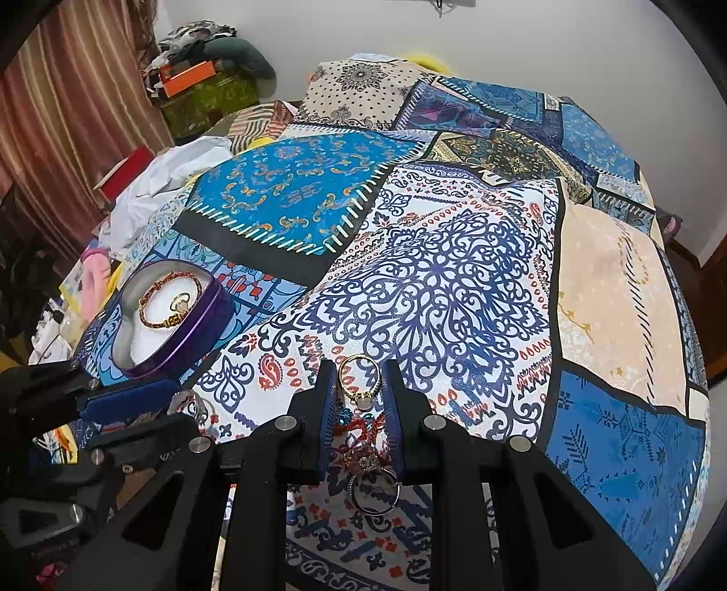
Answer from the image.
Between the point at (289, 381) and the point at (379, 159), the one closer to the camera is the point at (289, 381).
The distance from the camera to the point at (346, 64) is 0.455 m.
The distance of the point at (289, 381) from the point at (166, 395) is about 0.067 m.
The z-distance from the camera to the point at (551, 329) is 0.129 m.
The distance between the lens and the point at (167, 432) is 0.089 m.
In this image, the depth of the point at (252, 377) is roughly 0.132 m.
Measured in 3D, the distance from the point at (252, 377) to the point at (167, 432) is 0.053 m.
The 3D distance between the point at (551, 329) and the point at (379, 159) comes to 0.255 m.
